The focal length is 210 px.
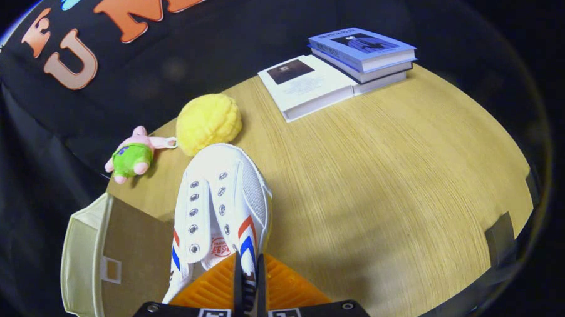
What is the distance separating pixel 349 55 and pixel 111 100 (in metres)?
0.878

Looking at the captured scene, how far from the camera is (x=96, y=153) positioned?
74.2cm

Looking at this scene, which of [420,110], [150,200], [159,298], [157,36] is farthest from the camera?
[157,36]

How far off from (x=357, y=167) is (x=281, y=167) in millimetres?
131

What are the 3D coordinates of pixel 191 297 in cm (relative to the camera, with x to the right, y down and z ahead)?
(-4.2, 7.9, 7.1)

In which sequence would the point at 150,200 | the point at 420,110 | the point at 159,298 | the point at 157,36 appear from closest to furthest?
the point at 159,298 < the point at 420,110 < the point at 150,200 < the point at 157,36

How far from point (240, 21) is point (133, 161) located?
23.99 inches

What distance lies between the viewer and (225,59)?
634 millimetres

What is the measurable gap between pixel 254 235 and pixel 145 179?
1.662 ft

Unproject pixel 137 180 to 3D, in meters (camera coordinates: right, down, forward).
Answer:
(-0.428, 0.069, 0.499)

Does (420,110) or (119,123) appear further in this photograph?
(119,123)

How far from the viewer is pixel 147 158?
0.486 metres

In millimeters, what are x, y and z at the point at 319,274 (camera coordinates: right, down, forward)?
(53, 167, 220)

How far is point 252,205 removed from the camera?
5.77 inches

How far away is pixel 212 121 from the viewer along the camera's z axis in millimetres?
386

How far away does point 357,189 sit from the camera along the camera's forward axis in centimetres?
28.6

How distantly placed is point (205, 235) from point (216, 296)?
0.060 m

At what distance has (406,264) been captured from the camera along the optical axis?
18.8 cm

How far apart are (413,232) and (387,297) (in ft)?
0.329

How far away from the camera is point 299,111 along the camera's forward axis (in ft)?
1.379

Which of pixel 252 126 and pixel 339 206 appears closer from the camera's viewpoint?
pixel 339 206

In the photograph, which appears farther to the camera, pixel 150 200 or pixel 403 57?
pixel 150 200

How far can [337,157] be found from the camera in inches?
13.18
